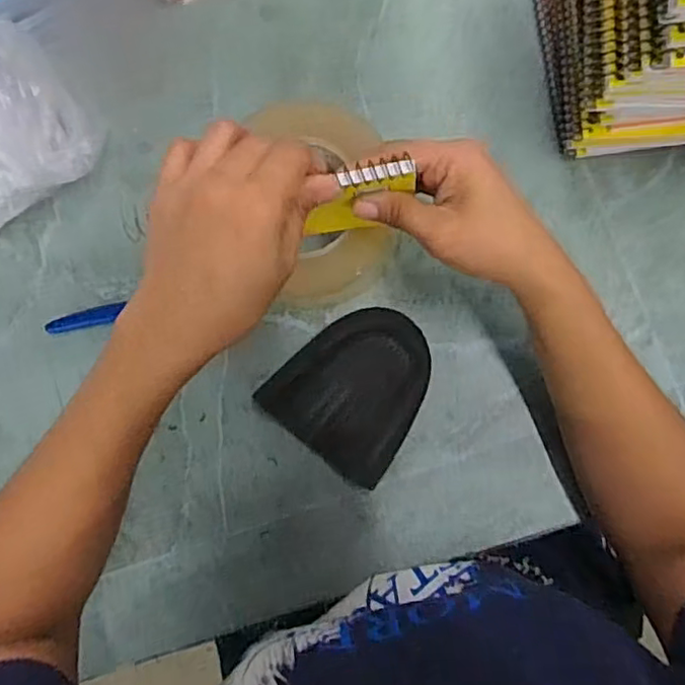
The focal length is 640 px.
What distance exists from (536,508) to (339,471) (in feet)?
0.447

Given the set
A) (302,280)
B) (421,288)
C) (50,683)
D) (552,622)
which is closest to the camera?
(50,683)

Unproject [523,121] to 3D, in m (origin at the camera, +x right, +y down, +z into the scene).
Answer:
(0.127, -0.156, 0.450)

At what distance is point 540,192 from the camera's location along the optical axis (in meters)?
0.448

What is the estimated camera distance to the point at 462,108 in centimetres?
45.5

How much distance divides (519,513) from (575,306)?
6.41 inches

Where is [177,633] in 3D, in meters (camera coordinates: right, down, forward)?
(-0.118, 0.208, 0.458)

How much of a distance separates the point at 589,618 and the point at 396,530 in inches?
5.56

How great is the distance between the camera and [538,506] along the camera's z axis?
436mm

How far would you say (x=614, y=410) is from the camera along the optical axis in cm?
36.0

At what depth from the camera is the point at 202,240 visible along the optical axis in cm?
28.2

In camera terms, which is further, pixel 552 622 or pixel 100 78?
pixel 100 78

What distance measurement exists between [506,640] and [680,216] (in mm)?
297

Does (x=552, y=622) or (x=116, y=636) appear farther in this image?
(x=116, y=636)

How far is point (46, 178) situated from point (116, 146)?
7.8 centimetres

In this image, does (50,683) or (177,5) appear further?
(177,5)

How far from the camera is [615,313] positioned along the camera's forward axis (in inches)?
17.33

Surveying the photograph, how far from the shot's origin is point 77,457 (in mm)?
305

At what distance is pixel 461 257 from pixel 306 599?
266 mm

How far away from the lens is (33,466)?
316mm

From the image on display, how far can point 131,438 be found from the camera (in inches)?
12.33

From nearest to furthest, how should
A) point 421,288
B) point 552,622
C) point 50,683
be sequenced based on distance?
point 50,683 → point 552,622 → point 421,288

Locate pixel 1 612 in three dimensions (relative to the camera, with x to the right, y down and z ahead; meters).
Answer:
(-0.165, 0.131, 0.310)
